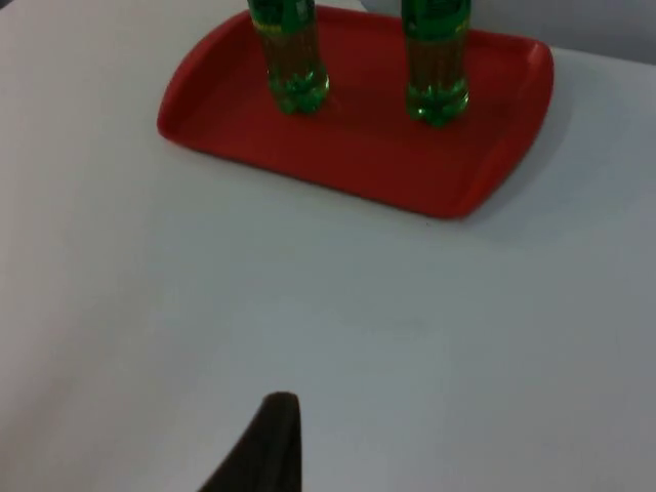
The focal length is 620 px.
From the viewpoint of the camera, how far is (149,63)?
0.756 metres

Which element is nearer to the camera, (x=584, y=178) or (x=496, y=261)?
(x=496, y=261)

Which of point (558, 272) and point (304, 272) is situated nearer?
point (558, 272)

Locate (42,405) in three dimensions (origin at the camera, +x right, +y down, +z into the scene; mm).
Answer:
(-221, 110, 490)

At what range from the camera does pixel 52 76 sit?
0.769m

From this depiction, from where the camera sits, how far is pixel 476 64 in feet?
2.171

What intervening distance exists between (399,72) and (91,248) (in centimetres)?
36.3

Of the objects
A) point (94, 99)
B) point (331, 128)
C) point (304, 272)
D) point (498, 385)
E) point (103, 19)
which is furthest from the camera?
point (103, 19)

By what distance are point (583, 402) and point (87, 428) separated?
358 millimetres

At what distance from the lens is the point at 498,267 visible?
508 millimetres

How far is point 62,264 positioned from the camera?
57.7cm

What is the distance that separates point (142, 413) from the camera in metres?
0.473

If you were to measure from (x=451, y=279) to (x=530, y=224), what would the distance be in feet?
0.285

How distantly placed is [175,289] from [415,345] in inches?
8.36

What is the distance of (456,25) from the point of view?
1.759 ft

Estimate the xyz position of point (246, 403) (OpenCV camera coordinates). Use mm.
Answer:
(-60, 104, 466)

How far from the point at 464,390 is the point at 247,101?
15.63 inches

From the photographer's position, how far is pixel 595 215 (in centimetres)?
52.6

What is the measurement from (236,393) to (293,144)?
0.884 ft

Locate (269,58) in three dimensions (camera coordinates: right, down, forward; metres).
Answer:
(-0.057, -0.202, 0.617)

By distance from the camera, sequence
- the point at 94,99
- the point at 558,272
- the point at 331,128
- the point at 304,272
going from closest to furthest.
the point at 558,272 < the point at 304,272 < the point at 331,128 < the point at 94,99

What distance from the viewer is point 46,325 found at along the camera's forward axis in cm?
53.7

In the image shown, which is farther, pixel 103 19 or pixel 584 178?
pixel 103 19
